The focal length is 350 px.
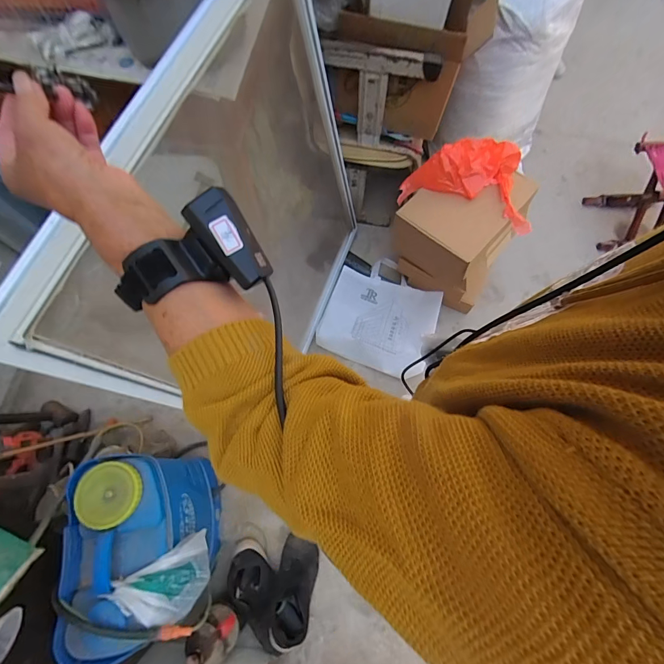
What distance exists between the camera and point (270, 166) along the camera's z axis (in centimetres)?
108.1

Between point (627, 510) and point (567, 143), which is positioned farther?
point (567, 143)

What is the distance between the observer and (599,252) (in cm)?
140.4

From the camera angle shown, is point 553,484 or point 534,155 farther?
point 534,155

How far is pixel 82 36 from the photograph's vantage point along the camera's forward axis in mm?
683

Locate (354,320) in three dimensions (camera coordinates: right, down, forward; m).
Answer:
(0.081, -0.039, 1.249)

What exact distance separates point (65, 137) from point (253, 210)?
923 mm

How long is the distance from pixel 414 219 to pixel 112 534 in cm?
103.8

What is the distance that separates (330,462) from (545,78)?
4.998ft

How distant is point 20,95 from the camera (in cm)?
24.7

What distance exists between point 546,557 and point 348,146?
1.288 metres

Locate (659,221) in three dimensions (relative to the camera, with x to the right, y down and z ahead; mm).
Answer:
(1286, -434, 1390)

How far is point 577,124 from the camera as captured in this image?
5.089 ft

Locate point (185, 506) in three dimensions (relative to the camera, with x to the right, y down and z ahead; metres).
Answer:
(-0.359, 0.427, 0.866)

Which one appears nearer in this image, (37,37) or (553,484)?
(553,484)

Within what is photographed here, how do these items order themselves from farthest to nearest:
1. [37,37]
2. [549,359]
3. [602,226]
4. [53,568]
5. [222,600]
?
1. [602,226]
2. [222,600]
3. [53,568]
4. [37,37]
5. [549,359]

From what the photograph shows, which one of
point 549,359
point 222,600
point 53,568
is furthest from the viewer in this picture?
point 222,600

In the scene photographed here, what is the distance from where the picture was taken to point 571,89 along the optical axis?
1.645 meters

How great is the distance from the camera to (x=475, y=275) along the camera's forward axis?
103.5 cm

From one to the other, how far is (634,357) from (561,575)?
0.299 ft

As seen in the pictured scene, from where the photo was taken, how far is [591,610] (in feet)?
0.265

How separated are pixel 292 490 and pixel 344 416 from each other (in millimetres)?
44

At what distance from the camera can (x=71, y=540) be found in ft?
2.356
